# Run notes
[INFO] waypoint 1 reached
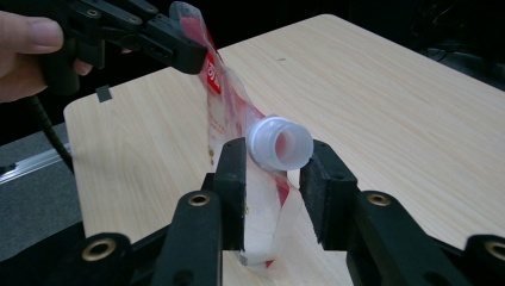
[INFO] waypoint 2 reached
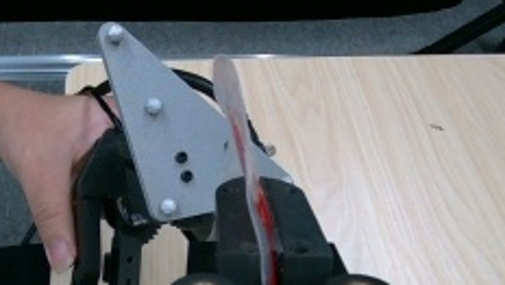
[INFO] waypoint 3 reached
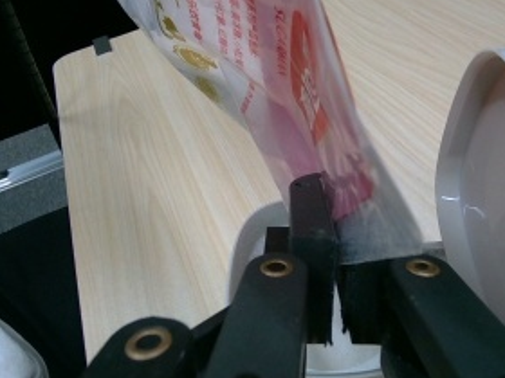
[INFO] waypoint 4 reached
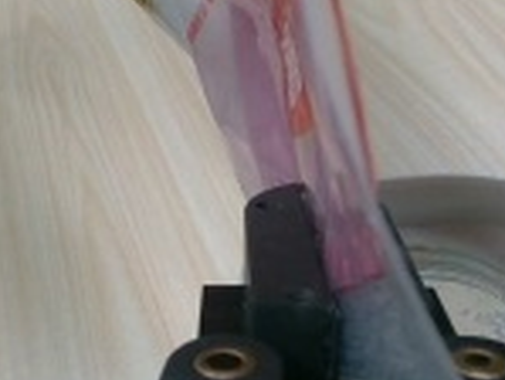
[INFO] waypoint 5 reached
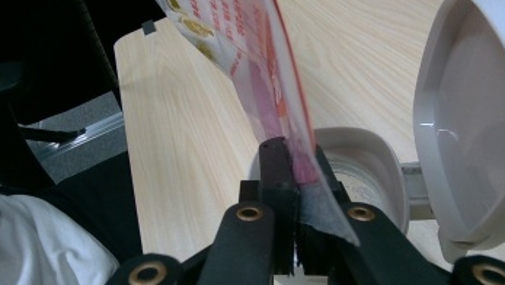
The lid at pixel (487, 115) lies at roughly 0.10 m from the camera.
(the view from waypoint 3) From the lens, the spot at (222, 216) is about 0.30 m away.
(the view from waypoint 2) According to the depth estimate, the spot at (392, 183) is 0.45 m from the camera.
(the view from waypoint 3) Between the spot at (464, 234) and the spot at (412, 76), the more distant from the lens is the spot at (412, 76).
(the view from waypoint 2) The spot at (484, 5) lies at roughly 1.64 m from the camera.
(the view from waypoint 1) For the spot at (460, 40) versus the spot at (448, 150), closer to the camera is the spot at (448, 150).
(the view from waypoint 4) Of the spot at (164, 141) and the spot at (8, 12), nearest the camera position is the spot at (164, 141).
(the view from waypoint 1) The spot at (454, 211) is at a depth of 0.27 m.
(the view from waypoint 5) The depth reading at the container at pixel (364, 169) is 0.17 m.
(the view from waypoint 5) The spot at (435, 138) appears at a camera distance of 0.14 m.
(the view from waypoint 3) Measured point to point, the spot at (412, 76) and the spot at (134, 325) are 0.37 m apart.
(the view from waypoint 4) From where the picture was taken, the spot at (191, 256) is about 0.30 m away.
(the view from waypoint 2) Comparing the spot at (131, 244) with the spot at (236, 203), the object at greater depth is the spot at (131, 244).
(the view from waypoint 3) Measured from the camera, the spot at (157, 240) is 0.30 m away.
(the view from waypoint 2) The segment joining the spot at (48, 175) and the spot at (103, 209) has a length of 0.04 m.
